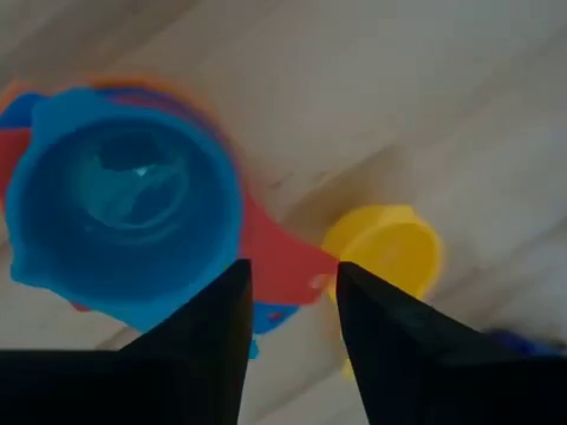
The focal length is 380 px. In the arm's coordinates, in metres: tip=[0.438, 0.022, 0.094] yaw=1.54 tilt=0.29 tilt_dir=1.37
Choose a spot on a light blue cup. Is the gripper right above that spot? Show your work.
Light blue cup: pixel (124, 208)
Going straight down, the gripper lands at: (233, 181)
Error right in the picture: about -0.052 m
Error up in the picture: about -0.002 m
Picture right, in the arm's axes = (cos(yaw), sin(yaw)) = (cos(1.54), sin(1.54)) = (0.031, 1.000)
Picture up, in the arm's axes = (-sin(yaw), cos(yaw)) = (-1.000, 0.031)
Move = error right * picture right + error up * picture up = -0.052 * (0.031, 1.000) + (-0.002) * (-1.000, 0.031) = (0.000, -0.052) m
Goal = tip + move = (0.438, 0.022) + (0.000, -0.052) = (0.438, -0.030) m
Distance to move = sqrt(0.000^2 + (-0.052)^2) = 0.052 m
Lined up (within 0.02 m)? 0.052 >= 0.02, so no
